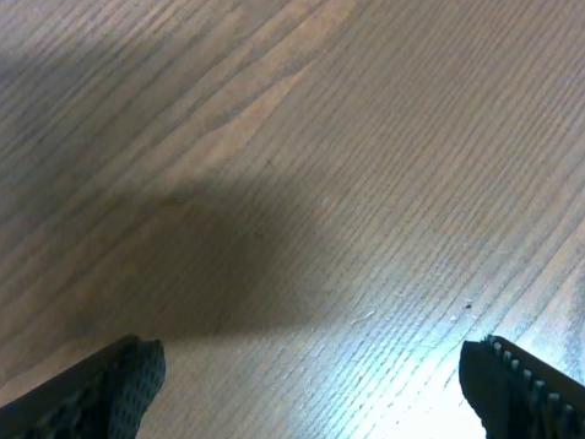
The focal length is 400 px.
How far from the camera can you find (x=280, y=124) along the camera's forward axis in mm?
216

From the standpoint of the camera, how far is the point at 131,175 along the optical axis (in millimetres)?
213

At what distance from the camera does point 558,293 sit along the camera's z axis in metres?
0.197

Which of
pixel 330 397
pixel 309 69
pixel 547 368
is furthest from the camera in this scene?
pixel 309 69

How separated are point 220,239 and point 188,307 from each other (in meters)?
0.037

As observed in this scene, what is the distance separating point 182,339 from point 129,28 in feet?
0.567

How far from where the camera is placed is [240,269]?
20.3 cm

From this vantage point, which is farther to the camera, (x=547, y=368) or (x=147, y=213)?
(x=147, y=213)

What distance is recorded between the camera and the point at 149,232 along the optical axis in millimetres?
208

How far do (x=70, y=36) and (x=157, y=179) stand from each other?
9.9 cm

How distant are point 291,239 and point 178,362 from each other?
0.081m

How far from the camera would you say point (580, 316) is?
0.638 ft

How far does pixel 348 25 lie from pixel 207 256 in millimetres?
151

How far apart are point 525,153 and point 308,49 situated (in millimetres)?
133

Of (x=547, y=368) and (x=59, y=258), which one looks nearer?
(x=547, y=368)

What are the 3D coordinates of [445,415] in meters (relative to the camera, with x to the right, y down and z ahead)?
(0.075, 0.095, 0.189)

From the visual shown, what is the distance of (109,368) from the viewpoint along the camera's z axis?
0.272ft

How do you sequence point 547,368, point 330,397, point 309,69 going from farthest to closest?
point 309,69, point 330,397, point 547,368

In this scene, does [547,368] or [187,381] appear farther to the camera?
[187,381]

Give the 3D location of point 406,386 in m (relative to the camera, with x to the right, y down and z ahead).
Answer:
(0.056, 0.082, 0.192)

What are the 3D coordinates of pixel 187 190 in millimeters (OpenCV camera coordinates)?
(-55, -15, 211)

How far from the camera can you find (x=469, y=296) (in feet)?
0.649

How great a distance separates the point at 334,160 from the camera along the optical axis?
0.212 metres
